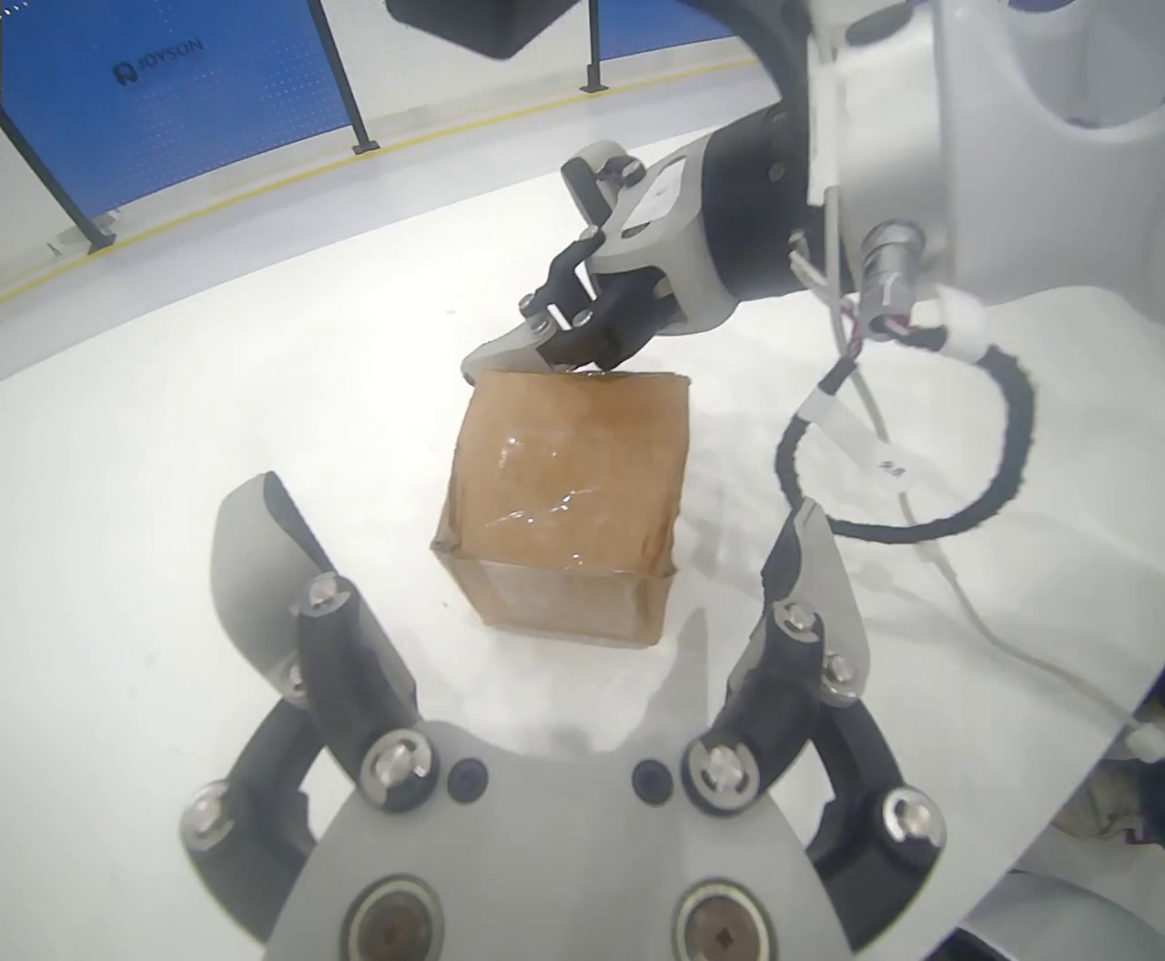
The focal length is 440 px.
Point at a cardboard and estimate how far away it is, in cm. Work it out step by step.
Pixel: (560, 511)
Opposite edges: (449, 486), (677, 511)
Apparent size = sqrt((677 - 449)^2 + (511 - 486)^2) = 229 px
True size: about 6.1 cm
Depth = focal length * true size / apparent size = 440 * 6.1 / 229 = 11.7 cm
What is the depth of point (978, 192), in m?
0.09
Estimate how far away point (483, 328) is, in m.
0.32
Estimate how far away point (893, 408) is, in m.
0.25
